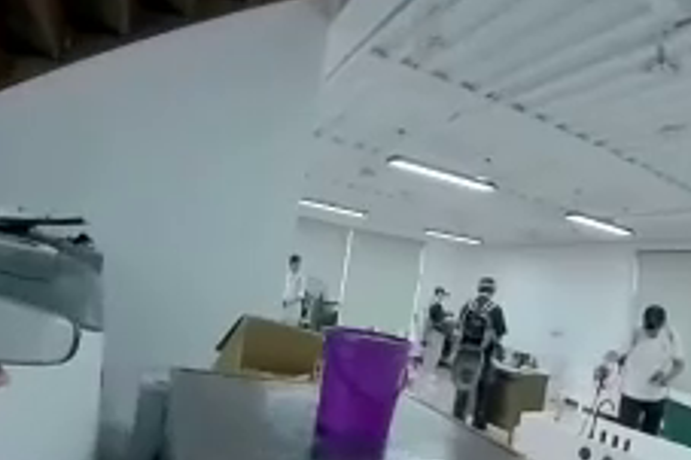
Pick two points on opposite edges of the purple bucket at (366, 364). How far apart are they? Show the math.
Physical size ≈ 14.5 cm
Opposite edges: (320, 382), (402, 390)
Size in pixels = √((402 − 320)² + (390 − 382)²) = 82 px
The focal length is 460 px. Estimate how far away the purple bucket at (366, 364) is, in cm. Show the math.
Depth = focal length × physical size / size in pixels = 460 × 14.5 / 82 = 81.3 cm
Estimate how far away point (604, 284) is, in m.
5.270
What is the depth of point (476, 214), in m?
5.562
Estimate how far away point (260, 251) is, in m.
2.029
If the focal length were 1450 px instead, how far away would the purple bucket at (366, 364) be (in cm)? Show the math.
Depth = focal length × physical size / size in pixels = 1450 × 14.5 / 82 = 256.4 cm
